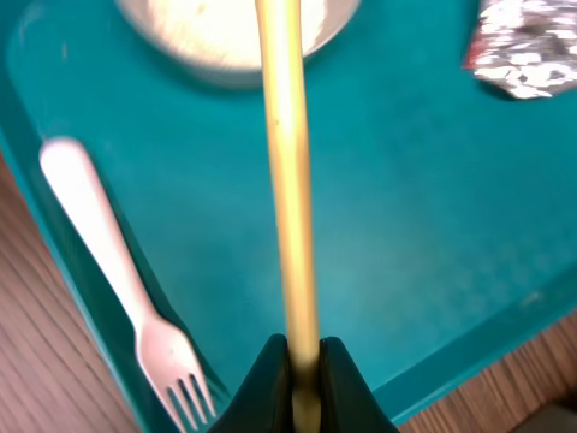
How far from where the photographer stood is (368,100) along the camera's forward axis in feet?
0.762

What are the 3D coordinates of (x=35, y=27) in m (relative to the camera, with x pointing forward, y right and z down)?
(0.214, -0.137, -0.103)

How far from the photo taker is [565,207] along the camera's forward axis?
242mm

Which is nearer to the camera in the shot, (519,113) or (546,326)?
(546,326)

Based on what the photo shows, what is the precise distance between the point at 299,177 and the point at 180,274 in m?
0.153

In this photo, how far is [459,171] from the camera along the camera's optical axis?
23.6 cm

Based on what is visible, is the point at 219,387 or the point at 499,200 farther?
the point at 499,200

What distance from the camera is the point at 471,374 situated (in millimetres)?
210

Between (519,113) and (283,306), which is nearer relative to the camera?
(283,306)

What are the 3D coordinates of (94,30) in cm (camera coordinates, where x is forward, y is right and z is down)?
(21.7, -10.7, -10.3)

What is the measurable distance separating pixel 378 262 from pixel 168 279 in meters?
0.117

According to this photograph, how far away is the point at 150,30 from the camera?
8.24 inches

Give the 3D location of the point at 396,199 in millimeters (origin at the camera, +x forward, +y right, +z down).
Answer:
(229, 64, -10)

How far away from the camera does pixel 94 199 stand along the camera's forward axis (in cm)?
20.2

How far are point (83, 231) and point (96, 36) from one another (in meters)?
0.108

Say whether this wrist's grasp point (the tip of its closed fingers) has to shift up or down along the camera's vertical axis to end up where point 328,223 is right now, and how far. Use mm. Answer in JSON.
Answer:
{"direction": "up", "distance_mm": 31}

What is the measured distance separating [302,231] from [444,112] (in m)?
0.197

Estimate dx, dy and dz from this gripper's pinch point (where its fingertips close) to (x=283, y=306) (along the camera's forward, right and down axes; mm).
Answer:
(119, -6, 15)

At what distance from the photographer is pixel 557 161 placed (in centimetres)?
24.4

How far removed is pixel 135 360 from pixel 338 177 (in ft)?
0.477

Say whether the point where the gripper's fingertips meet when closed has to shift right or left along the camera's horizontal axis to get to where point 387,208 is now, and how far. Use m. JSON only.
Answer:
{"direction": "right", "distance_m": 0.055}

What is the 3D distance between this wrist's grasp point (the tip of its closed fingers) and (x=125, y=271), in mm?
136

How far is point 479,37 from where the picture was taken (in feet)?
0.755

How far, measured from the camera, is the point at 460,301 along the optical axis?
229mm

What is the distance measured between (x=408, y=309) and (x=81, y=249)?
0.180m
